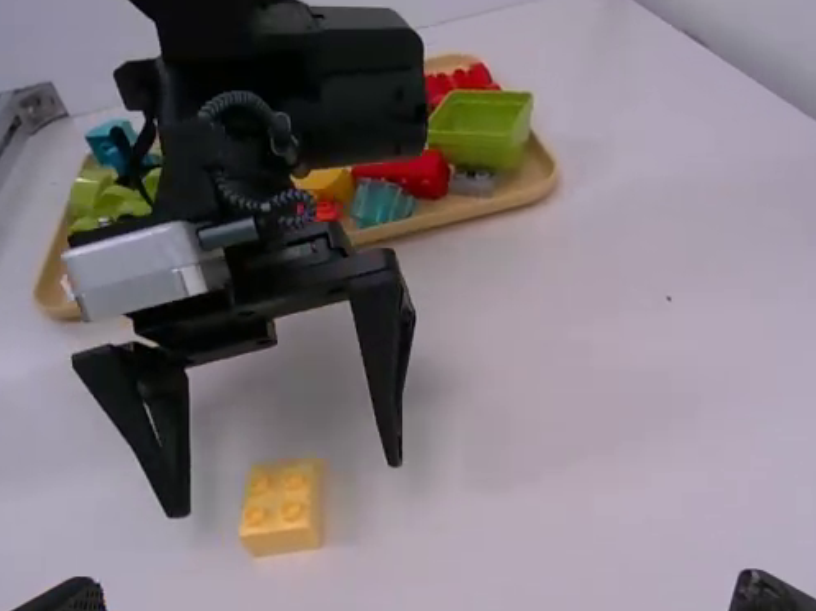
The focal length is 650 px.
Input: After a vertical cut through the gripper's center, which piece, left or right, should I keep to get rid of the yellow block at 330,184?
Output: right
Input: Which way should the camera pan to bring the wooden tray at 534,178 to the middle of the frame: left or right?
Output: right
